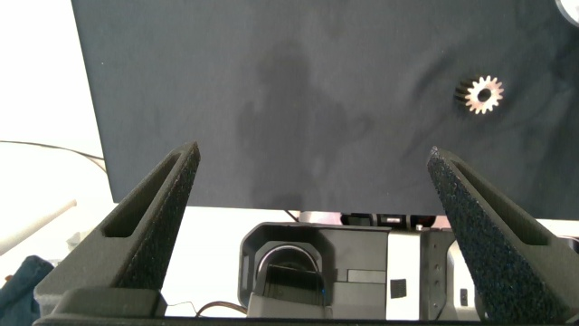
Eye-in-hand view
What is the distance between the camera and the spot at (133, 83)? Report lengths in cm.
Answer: The spot at (133, 83) is at a depth of 34.9 centimetres.
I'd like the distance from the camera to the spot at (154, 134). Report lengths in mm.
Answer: From the lens, the spot at (154, 134) is about 370 millimetres away.
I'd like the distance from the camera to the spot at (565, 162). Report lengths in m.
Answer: The spot at (565, 162) lies at roughly 0.378 metres from the camera.
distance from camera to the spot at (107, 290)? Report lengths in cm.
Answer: The distance between the lens and the spot at (107, 290) is 6.2 centimetres.
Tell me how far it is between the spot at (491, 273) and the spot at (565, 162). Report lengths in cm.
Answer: Measured point to point, the spot at (491, 273) and the spot at (565, 162) are 42.1 centimetres apart.
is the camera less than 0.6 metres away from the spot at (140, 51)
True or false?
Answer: True
